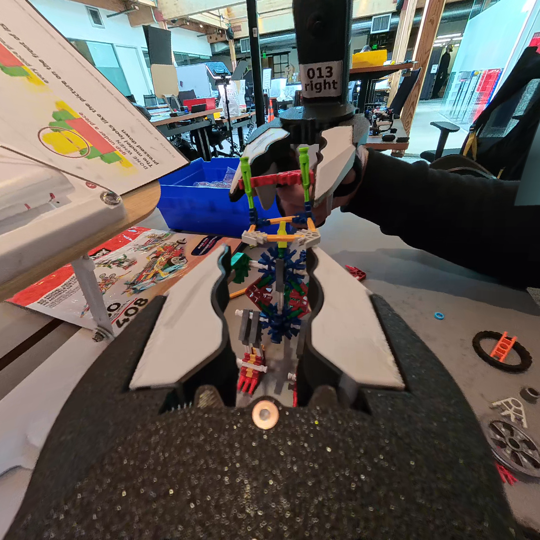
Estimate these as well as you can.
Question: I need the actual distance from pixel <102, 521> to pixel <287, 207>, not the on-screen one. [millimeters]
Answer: That's roughly 252 millimeters.

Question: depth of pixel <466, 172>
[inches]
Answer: 15.4 inches, roughly.

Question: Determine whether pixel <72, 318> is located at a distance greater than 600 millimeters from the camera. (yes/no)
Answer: No.

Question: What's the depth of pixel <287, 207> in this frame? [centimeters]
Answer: The camera is 25.7 centimeters from pixel <287, 207>.

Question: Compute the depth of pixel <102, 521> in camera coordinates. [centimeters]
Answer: Roughly 3.8 centimeters.

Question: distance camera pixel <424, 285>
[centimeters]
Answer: Pixel <424, 285> sits about 32.0 centimeters away.

